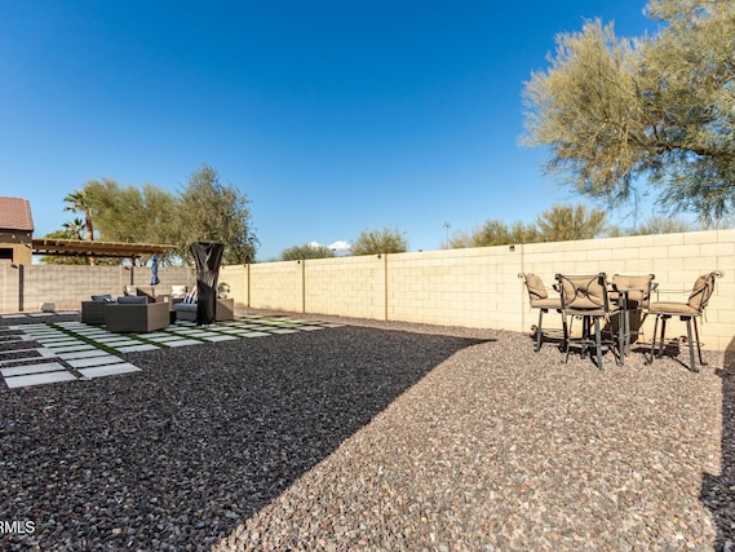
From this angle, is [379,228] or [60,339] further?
[379,228]

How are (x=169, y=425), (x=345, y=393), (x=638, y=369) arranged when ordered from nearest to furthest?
(x=169, y=425) < (x=345, y=393) < (x=638, y=369)

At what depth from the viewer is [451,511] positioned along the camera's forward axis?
169cm

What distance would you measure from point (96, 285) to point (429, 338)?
13.5 meters

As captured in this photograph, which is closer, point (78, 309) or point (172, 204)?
point (78, 309)

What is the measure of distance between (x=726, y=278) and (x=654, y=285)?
2.93ft

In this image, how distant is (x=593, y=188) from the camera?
8483 mm

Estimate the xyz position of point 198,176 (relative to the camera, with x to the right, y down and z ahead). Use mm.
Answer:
(-7403, -4339, 16238)

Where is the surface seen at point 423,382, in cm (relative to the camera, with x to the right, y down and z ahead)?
(56, 107, 383)

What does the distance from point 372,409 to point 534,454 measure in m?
1.24

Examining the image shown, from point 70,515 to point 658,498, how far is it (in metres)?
2.65

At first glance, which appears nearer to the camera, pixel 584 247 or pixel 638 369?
pixel 638 369

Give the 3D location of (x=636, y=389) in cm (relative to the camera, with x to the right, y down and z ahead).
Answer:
(243, 103, 349)

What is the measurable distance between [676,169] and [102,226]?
25495 mm

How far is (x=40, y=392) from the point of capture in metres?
3.40

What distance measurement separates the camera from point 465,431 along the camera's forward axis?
2560mm

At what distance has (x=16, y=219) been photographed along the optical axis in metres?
15.3

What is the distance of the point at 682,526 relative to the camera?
160cm

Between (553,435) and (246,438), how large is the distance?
6.57 ft

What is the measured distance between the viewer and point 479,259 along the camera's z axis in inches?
312

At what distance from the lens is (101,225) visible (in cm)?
2139

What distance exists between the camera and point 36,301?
41.7 ft

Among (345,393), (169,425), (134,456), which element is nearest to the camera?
(134,456)
